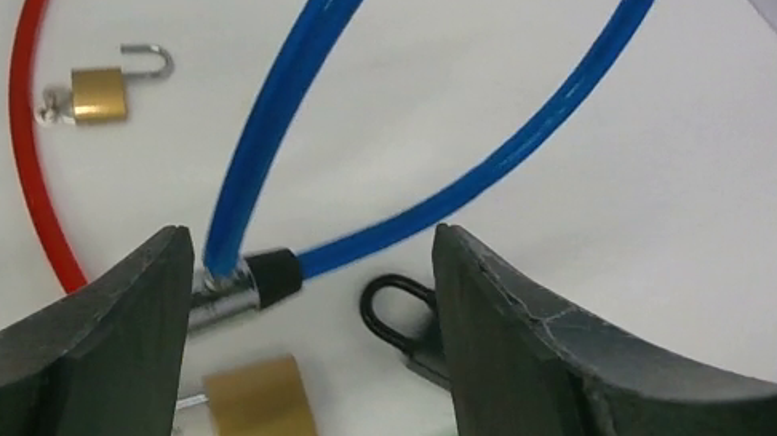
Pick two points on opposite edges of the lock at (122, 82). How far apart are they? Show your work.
True size ≈ 9.3 cm
Edge pixels: (45, 122), (172, 57)
Apparent size = sqrt((172 - 45)^2 + (122 - 57)^2) = 143 px
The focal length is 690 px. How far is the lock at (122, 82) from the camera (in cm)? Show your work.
Depth = focal length * true size / apparent size = 690 * 9.3 / 143 = 44.9 cm
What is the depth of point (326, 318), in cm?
40.0
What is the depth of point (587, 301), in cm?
44.1
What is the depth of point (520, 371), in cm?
8.6
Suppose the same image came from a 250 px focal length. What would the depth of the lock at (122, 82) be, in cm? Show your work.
Depth = focal length * true size / apparent size = 250 * 9.3 / 143 = 16.3 cm
